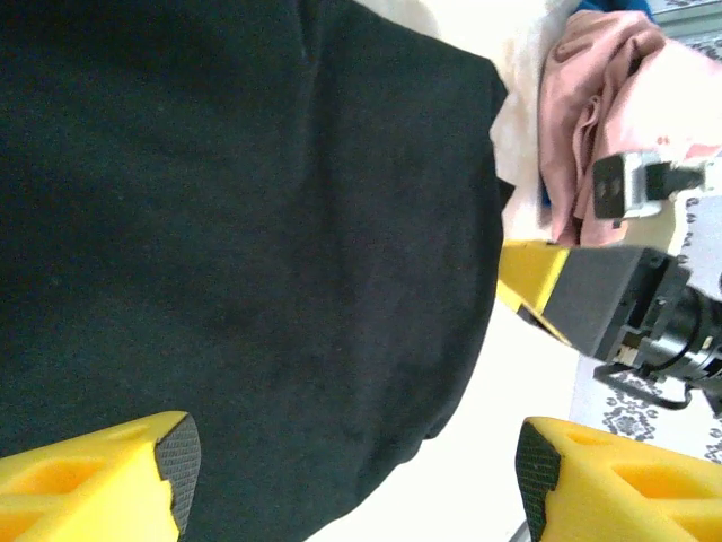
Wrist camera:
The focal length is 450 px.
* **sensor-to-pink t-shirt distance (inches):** 15.6
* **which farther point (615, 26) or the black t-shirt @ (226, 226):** point (615, 26)
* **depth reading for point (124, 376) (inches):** 5.8
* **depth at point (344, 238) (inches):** 8.3
